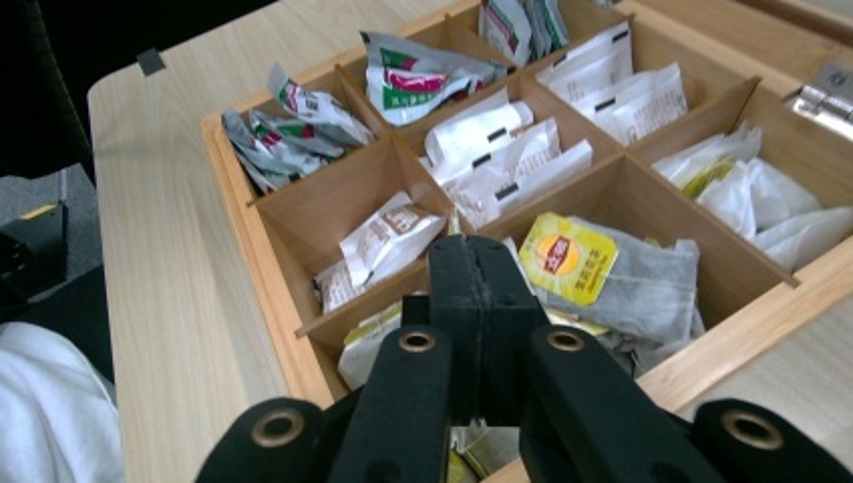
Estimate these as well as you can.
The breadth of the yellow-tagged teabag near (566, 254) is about 3.1 centimetres.
